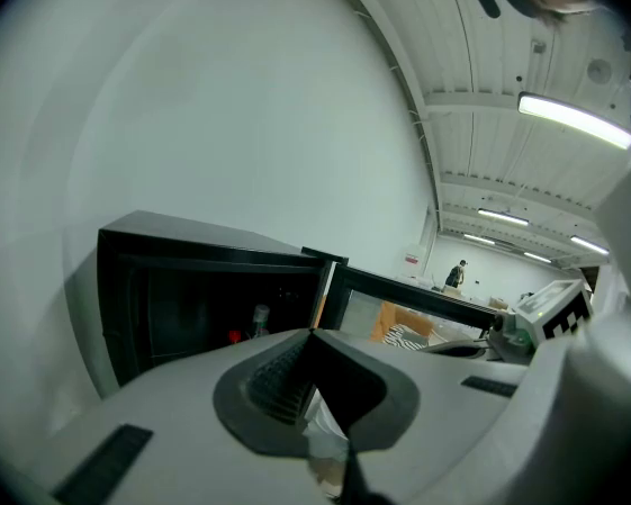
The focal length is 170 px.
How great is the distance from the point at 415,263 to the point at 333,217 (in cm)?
189.1

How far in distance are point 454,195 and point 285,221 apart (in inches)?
169.31

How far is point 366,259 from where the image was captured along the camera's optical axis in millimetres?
1382

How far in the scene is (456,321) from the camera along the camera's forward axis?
0.824 feet

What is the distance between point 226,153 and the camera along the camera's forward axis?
0.436m

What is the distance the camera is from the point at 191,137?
0.346 meters

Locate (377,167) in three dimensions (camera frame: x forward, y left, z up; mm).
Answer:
(1135, -461, 629)

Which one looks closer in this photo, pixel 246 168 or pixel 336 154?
pixel 246 168

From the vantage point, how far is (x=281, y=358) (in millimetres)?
74

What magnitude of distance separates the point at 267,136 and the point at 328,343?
64.8 cm

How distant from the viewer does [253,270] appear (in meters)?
0.232

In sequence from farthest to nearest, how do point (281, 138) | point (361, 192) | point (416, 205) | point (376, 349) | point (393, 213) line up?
point (416, 205)
point (393, 213)
point (361, 192)
point (281, 138)
point (376, 349)

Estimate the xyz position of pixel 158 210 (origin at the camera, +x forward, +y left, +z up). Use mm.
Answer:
(346, 423, 110)

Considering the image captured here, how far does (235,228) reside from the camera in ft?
1.736

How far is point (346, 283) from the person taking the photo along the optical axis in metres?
0.334

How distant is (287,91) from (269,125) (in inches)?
6.99

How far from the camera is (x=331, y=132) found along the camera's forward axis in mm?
717

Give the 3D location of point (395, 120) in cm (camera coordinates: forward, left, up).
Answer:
(119.6, -72.0, 115.9)

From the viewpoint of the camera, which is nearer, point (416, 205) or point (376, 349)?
point (376, 349)

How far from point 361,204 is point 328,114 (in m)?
0.597

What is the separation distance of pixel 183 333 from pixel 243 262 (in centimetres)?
44.7

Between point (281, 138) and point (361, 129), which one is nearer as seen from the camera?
point (281, 138)

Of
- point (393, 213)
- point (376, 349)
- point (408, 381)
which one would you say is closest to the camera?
point (408, 381)
